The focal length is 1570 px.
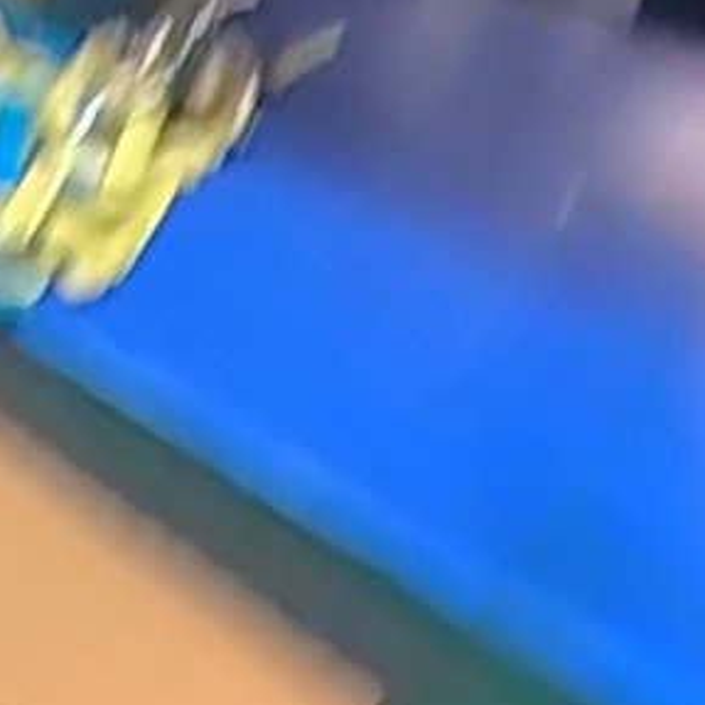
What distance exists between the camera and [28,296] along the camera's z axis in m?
0.568

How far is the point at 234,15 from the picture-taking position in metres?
0.819

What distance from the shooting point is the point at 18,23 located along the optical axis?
70.2cm

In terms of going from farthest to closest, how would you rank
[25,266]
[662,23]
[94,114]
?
[662,23], [94,114], [25,266]

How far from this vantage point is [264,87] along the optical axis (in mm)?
728

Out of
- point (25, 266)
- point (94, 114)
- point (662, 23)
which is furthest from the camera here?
point (662, 23)

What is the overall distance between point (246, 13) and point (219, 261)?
0.260 m

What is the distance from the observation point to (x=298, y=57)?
75.7 centimetres

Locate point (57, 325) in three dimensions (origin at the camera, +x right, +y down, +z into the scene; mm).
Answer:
(-106, -10, 563)

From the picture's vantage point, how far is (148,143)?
0.653 meters

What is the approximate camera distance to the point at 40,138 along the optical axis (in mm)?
645

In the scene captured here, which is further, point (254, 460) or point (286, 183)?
point (286, 183)

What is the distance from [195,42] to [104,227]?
0.660ft

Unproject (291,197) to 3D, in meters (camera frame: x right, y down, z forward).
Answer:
(-0.026, -0.066, 0.668)

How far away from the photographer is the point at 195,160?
656 mm

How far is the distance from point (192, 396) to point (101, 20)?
0.731ft

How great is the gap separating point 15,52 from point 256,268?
0.550ft

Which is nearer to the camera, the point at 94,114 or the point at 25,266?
the point at 25,266

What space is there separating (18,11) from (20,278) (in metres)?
0.193

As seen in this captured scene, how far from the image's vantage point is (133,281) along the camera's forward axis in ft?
1.922

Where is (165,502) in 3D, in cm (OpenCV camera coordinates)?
(-6.8, 5.4, 57.7)

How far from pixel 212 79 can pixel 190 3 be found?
0.102m

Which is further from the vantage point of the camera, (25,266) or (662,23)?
(662,23)
